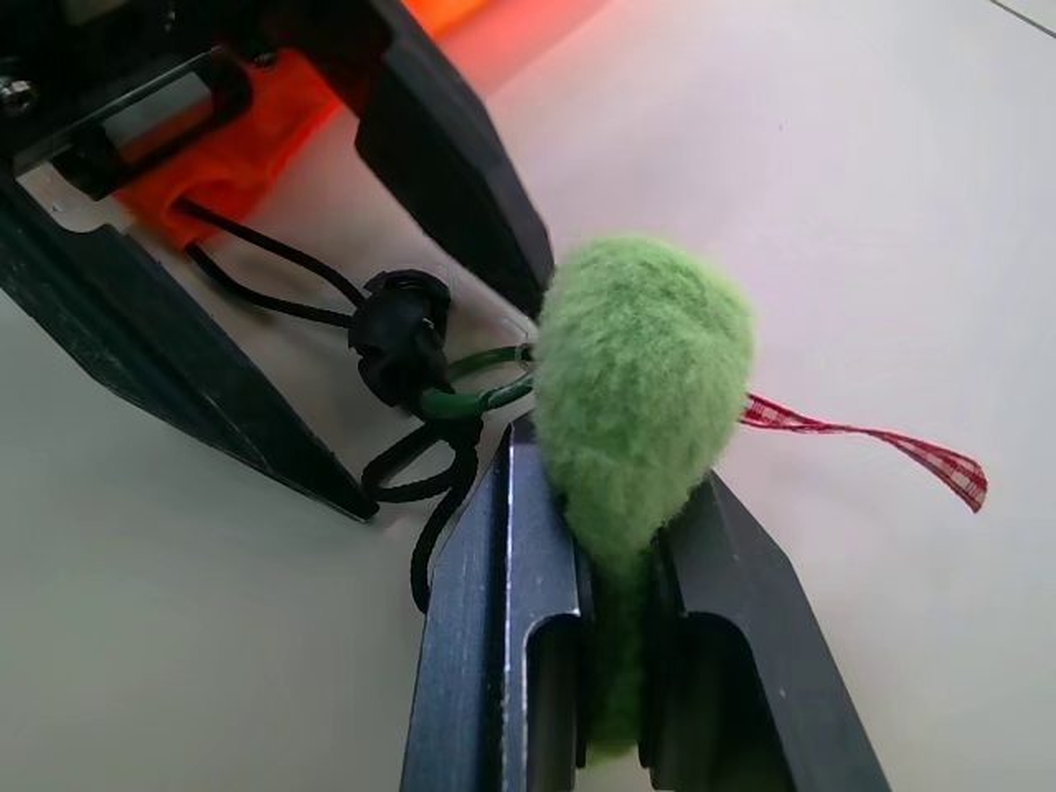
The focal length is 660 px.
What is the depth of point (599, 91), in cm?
17.0
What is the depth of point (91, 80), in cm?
9.7
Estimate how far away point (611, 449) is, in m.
0.063
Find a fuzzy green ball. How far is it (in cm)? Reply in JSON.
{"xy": [642, 383], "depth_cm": 6.3}
